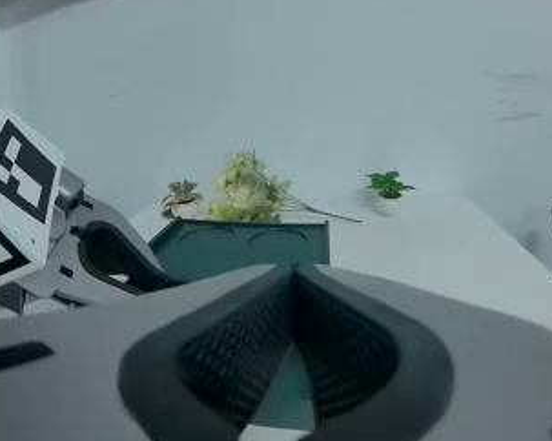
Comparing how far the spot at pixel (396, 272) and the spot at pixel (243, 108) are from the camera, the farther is the spot at pixel (243, 108).
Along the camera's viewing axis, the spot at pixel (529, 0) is 359 millimeters out.
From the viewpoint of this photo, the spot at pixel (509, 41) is 420 millimeters away.
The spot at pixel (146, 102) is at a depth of 645 millimeters.
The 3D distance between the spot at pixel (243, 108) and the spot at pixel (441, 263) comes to 519 millimeters.
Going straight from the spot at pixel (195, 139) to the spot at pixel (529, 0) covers 926 millimeters.
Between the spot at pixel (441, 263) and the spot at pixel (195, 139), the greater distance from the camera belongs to the spot at pixel (195, 139).
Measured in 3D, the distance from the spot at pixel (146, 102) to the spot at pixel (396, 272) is 687 millimeters.
